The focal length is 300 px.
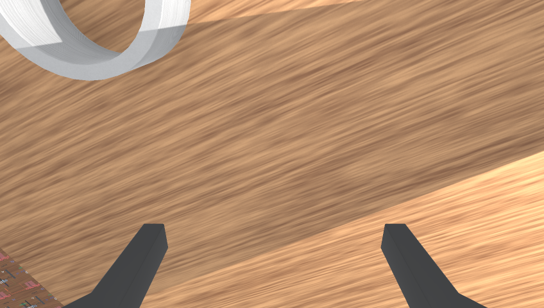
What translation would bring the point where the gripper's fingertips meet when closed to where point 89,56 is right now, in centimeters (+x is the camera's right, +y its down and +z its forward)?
(-10.7, -8.5, 7.0)

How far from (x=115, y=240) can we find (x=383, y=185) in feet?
0.784

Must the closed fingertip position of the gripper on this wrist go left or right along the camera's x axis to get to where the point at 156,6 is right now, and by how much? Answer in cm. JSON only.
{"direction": "left", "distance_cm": 5.6}

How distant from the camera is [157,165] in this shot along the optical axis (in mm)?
234

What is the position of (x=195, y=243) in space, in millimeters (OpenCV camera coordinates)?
(-69, 81, 268)

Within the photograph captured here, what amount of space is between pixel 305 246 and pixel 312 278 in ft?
0.133

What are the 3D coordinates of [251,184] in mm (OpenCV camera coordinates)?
(-17, 25, 239)

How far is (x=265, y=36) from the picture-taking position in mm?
190

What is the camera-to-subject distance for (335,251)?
0.875ft

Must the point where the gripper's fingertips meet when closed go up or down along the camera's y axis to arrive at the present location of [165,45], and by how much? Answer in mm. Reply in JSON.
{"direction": "up", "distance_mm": 92}

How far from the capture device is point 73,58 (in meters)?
0.162

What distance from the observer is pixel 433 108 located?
0.207 m

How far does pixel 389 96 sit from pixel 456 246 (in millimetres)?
155

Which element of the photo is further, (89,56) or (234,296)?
(234,296)

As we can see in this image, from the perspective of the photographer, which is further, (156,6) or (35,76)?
(35,76)

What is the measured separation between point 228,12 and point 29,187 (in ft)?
0.716

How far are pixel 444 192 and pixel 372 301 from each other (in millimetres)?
134

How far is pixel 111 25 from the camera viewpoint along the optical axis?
19.1cm

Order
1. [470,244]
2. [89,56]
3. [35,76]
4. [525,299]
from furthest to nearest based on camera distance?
[525,299] → [470,244] → [35,76] → [89,56]

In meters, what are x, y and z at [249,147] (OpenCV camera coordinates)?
(-0.017, -0.005, 0.225)

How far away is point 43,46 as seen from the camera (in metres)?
0.157

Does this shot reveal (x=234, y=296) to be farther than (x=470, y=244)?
Yes

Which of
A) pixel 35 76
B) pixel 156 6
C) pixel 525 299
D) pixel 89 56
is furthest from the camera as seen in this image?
pixel 525 299

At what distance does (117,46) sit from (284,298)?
26.3cm

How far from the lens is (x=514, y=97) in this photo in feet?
0.664

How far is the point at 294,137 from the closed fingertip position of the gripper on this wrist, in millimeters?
125

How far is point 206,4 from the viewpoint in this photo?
0.602 ft
